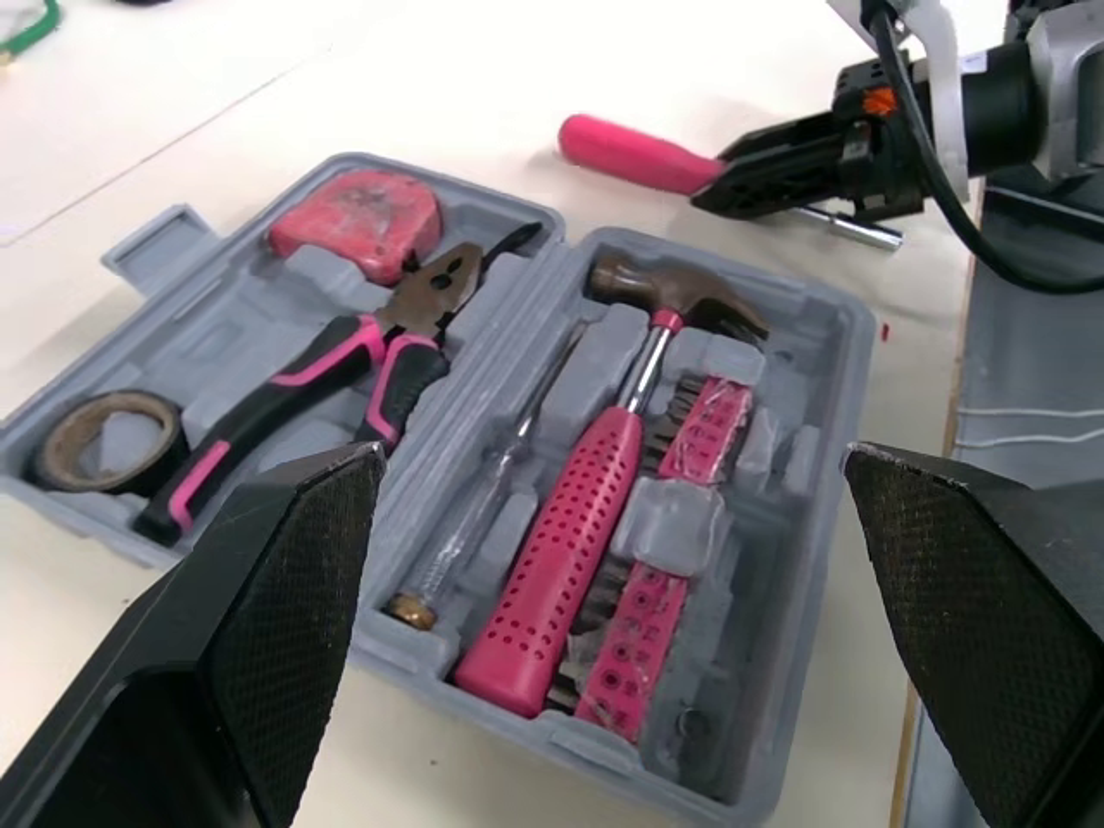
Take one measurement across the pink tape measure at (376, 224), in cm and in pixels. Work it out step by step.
True size ≈ 6.1 cm
Edges: (299, 203), (436, 242)
Size in the image = √((436 − 299)² + (242 − 203)²) = 142 px
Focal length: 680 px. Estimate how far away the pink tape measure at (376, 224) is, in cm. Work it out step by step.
Depth = focal length × true size ÷ size in the image = 680 × 6.1 ÷ 142 = 29.2 cm
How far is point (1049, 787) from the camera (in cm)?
6.2
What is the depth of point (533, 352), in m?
0.245
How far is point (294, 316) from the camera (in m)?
0.257
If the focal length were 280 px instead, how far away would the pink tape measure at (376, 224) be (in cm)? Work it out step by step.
Depth = focal length × true size ÷ size in the image = 280 × 6.1 ÷ 142 = 12.0 cm
